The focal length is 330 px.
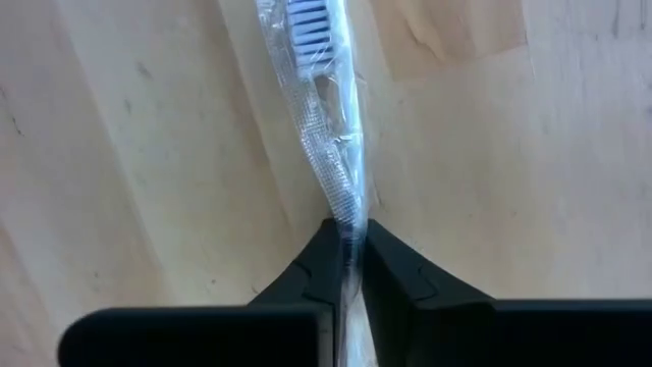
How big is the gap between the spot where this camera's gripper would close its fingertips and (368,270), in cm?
2.1

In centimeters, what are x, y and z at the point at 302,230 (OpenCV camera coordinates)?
(-0.6, 1.4, 9.5)

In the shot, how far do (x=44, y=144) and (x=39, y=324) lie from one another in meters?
0.053

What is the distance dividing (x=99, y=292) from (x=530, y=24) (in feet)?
0.458

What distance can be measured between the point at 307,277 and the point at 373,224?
1.39 inches

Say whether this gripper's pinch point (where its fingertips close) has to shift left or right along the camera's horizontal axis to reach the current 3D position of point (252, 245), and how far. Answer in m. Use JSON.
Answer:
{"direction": "left", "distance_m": 0.031}

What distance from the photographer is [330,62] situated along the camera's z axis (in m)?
0.089

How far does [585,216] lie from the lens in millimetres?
99

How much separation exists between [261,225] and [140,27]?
0.195ft

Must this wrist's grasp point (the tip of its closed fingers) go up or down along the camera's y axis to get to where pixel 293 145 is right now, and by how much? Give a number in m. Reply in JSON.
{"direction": "up", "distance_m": 0.028}

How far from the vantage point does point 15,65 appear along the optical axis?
82mm

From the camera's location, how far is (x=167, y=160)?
8.9 centimetres

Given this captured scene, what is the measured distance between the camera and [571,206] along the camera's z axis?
0.321 feet

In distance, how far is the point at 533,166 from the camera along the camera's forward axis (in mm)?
95

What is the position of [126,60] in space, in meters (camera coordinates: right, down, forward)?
(-0.050, -0.030, 0.084)

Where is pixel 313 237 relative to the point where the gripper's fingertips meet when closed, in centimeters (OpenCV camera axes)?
(-1.4, -0.3, -1.9)

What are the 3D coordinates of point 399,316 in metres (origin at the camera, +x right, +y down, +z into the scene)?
(0.015, 0.028, 0.067)

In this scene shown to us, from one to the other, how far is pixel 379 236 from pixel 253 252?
3.6 centimetres

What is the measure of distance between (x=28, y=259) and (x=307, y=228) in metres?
0.077

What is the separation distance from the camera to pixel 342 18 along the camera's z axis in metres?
0.087

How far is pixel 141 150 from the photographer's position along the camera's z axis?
8.8 cm

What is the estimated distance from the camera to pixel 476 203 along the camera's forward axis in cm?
9.6
